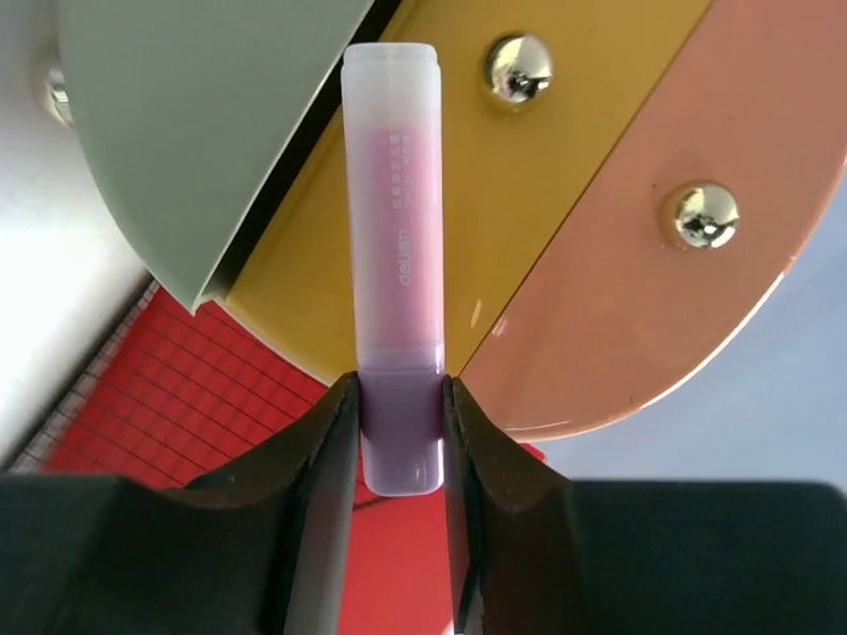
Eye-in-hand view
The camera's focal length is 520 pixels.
Actual length of the pink-purple highlighter, please.
Answer:
11.2 centimetres
Give me the width of the pink-purple highlighter, please.
Answer:
2.2 centimetres
What's the distance to the pink-purple highlighter from the camera position?
Answer:
12.5 centimetres
